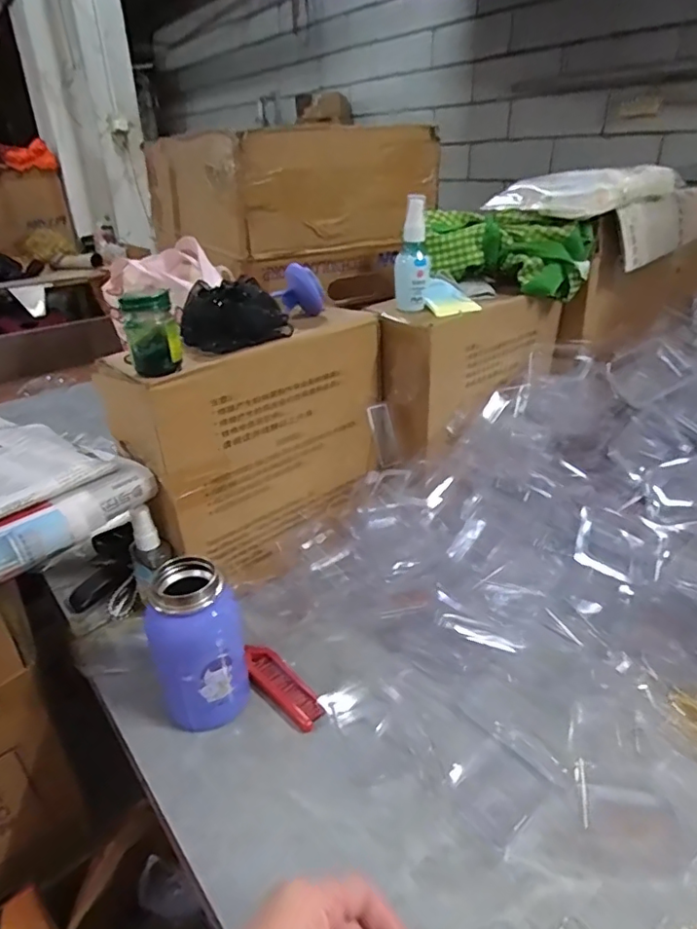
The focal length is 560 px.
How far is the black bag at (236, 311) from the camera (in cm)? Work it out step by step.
Endpoints: (179, 327), (293, 327)
Real span ≈ 11.2 cm
Apparent span = 293 − 179 = 114 px
Distance = focal length × real span ÷ apparent span = 560 × 11.2 ÷ 114 = 55.0 cm
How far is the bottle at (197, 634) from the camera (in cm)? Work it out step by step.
Endpoints: (178, 557), (216, 728)
Real span ≈ 14.9 cm
Apparent span = √((216 − 178)² + (728 − 557)²) = 175 px
Distance = focal length × real span ÷ apparent span = 560 × 14.9 ÷ 175 = 47.7 cm
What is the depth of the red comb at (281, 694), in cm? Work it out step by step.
Endpoints: (245, 647), (318, 720)
Real span ≈ 9.4 cm
Apparent span = √((318 − 245)² + (720 − 647)²) = 103 px
Distance = focal length × real span ÷ apparent span = 560 × 9.4 ÷ 103 = 51.1 cm
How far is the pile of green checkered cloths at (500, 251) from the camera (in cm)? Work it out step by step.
Endpoints: (425, 239), (590, 264)
Real span ≈ 21.3 cm
Apparent span = √((590 − 425)² + (264 − 239)²) = 167 px
Distance = focal length × real span ÷ apparent span = 560 × 21.3 ÷ 167 = 71.4 cm
